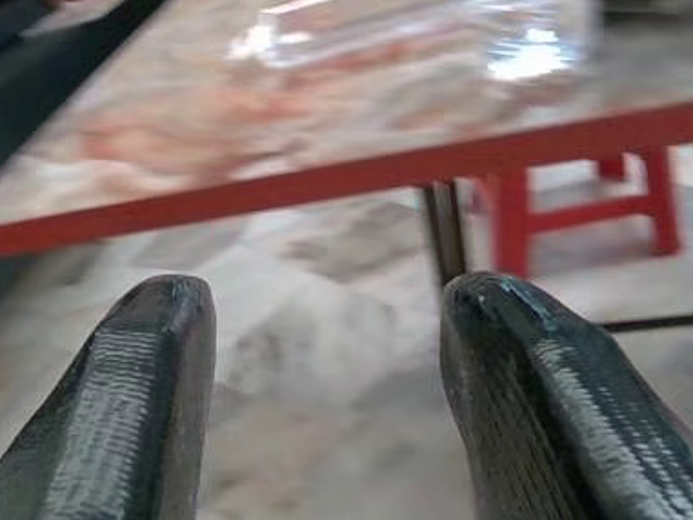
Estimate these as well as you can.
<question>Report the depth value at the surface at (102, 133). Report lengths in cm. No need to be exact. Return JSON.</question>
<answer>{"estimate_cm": 52}</answer>
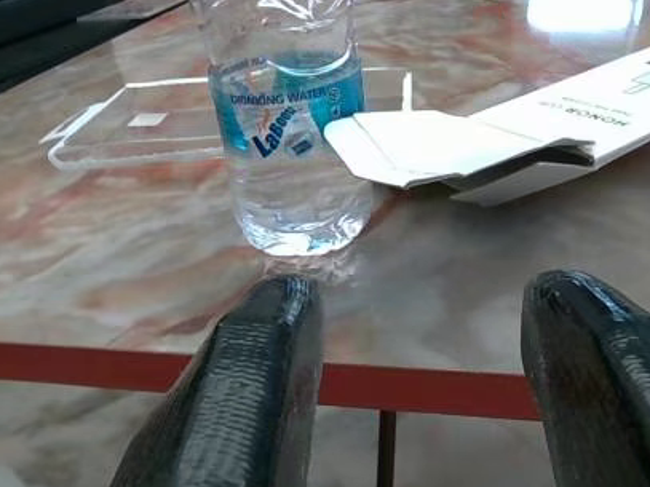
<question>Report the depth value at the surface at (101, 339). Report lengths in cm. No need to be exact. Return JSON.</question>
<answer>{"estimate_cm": 24}</answer>
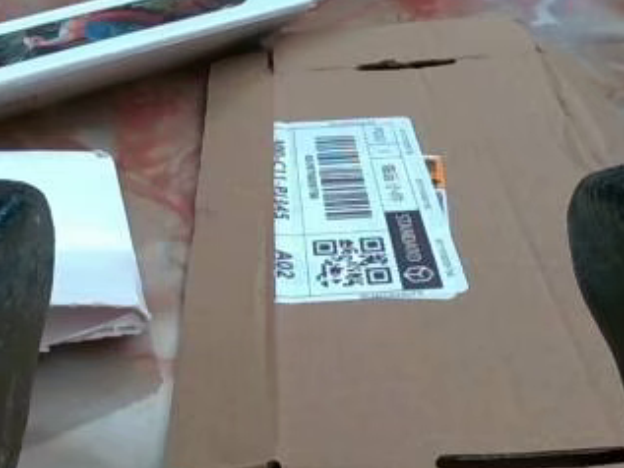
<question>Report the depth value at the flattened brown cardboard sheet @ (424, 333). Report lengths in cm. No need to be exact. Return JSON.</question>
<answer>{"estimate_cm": 19}</answer>
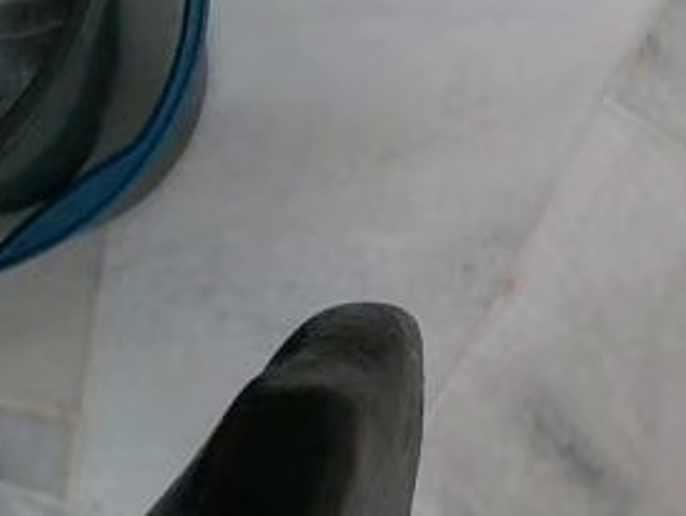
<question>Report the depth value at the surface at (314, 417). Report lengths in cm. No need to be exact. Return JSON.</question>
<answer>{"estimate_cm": 7}</answer>
